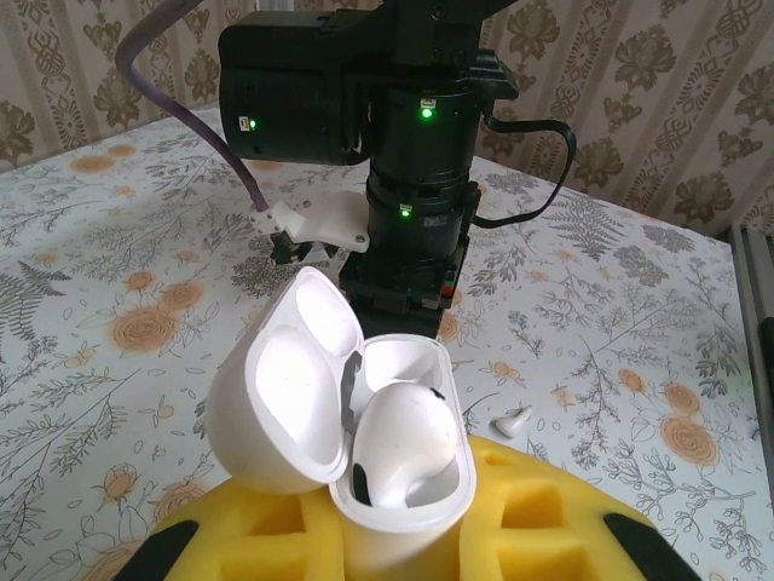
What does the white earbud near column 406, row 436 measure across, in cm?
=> 1.5 cm.
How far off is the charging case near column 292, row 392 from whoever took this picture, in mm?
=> 67 mm.
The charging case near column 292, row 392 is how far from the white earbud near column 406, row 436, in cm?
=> 1.7 cm.
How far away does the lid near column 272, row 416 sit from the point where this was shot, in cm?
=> 5.7 cm.
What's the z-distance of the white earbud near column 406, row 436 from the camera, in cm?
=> 6.3 cm.
